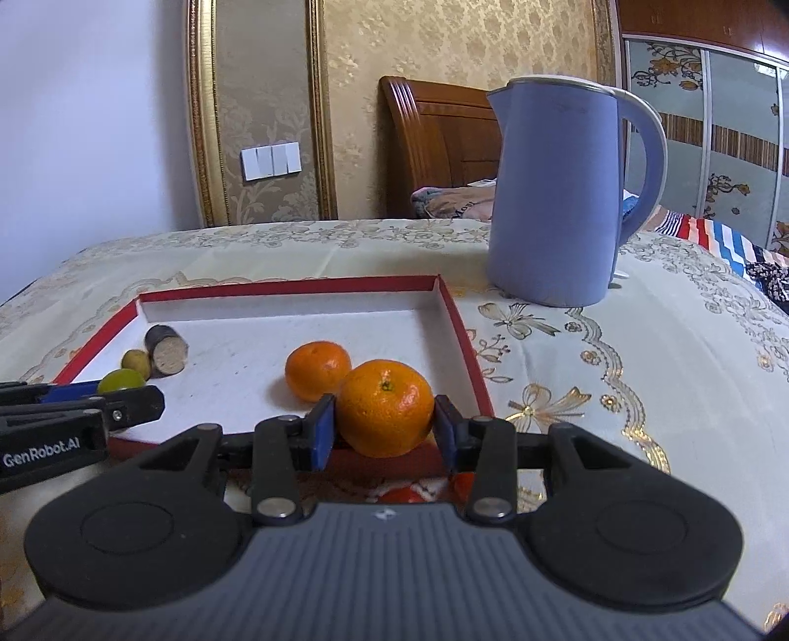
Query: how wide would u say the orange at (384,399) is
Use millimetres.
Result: roughly 35 millimetres
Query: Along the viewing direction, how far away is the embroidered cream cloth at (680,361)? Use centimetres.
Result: roughly 25.1 centimetres
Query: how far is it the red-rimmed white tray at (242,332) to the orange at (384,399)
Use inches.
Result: roughly 9.4 inches
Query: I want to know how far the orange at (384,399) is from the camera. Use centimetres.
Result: roughly 12.7 centimetres
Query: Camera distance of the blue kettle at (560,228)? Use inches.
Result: roughly 12.8 inches
